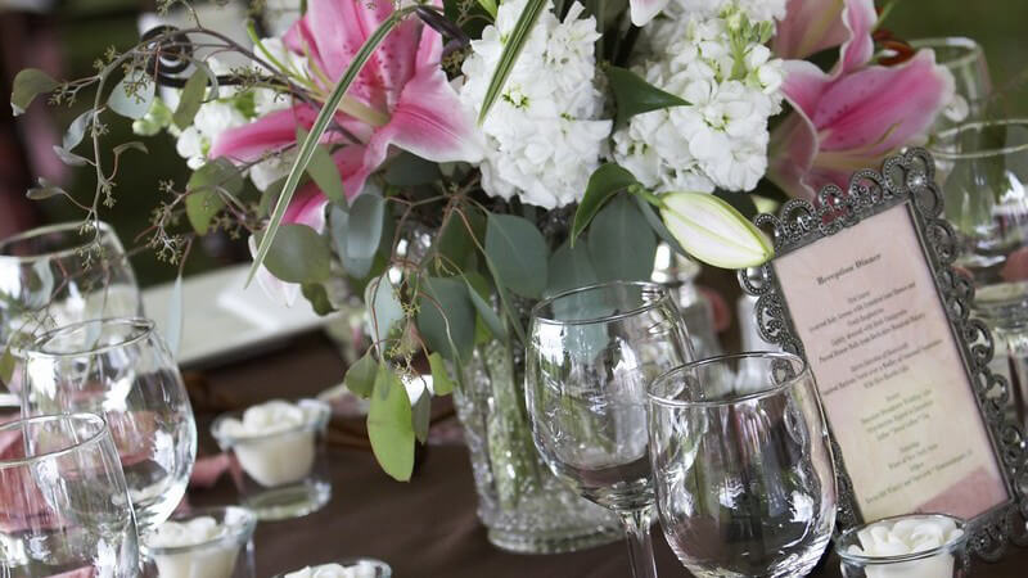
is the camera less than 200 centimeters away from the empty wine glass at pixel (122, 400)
yes

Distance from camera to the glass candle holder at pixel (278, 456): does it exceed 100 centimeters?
yes

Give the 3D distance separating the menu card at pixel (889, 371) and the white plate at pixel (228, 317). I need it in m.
0.759 meters

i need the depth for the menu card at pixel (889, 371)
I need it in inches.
43.4 inches

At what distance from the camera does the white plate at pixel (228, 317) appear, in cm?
173.1 centimeters

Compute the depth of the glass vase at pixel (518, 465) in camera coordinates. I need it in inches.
47.7 inches

